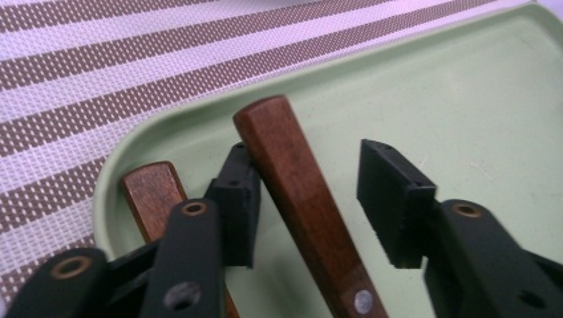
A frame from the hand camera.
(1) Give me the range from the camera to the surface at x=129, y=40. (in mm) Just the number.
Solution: 118
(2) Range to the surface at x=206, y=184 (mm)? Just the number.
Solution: 105
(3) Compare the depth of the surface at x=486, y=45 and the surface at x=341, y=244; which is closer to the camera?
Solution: surface at x=341, y=244
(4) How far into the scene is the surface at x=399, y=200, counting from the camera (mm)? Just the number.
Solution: 75
